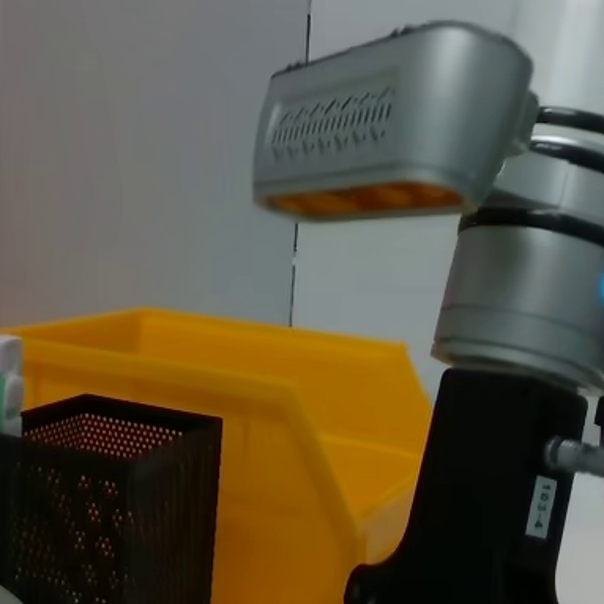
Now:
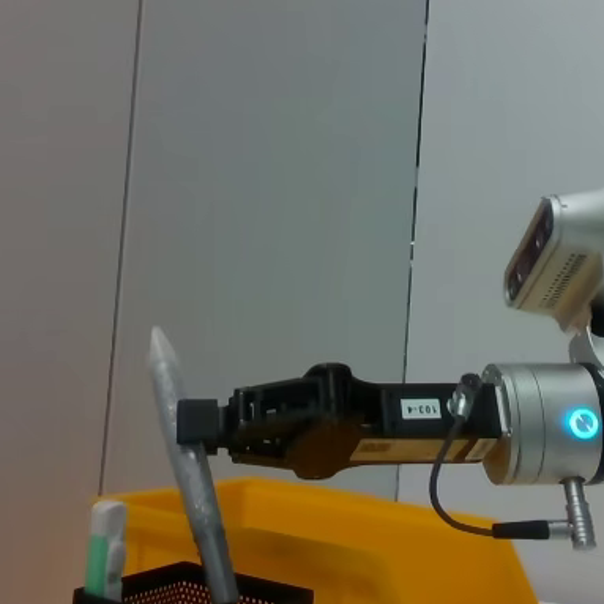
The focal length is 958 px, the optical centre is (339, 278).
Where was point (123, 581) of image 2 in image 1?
[23, 415]
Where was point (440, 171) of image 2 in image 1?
out of view
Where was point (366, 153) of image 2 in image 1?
out of view
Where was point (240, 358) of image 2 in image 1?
[129, 187]
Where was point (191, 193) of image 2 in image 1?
[67, 3]
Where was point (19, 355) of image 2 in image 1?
out of view
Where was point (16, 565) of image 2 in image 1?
out of view
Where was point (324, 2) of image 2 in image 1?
out of view
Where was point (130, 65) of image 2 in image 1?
out of view
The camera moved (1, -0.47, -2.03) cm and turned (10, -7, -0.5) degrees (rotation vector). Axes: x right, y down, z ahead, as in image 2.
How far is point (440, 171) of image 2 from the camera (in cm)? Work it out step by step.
In image 1: out of view, so can't triangulate
Depth ≈ 93.5 cm
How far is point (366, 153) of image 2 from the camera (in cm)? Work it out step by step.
In image 1: out of view, so can't triangulate
Depth ≈ 87.0 cm
